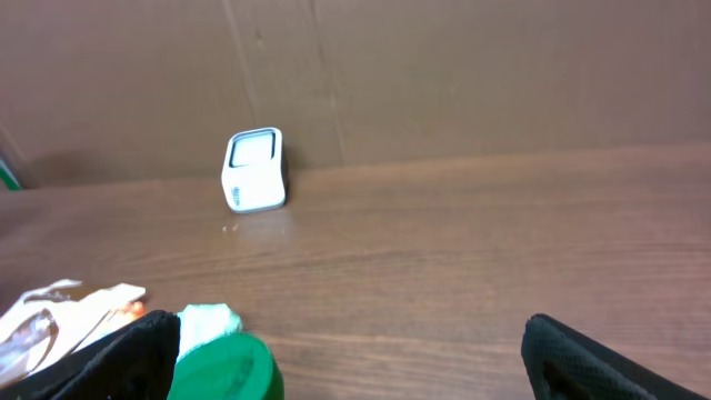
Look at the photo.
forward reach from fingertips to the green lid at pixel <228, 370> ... 0.070 meters
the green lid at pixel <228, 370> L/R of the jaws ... left
